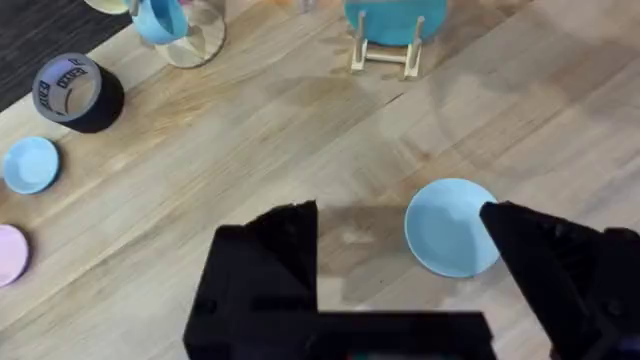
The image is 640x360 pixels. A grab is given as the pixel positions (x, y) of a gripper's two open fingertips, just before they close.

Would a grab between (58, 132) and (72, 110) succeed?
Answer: Yes

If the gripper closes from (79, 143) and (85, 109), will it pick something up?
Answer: Yes

